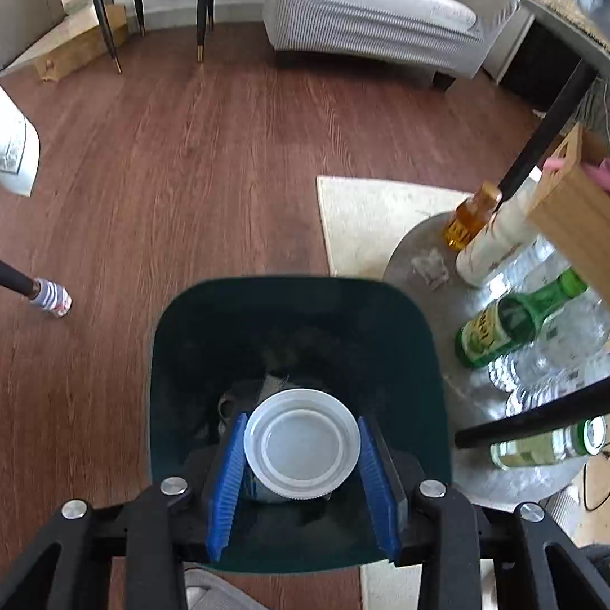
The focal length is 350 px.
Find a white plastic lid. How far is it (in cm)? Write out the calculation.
Pixel: (302, 437)
Opposite edges: (261, 402), (341, 482)
Size in pixels = √((341 - 261)² + (482 - 402)²) = 113 px
True size ≈ 4.1 cm
Depth = focal length × true size / size in pixels = 350 × 4.1 / 113 = 12.7 cm
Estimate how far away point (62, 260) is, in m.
0.556
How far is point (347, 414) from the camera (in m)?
0.125
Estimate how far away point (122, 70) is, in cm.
81.6
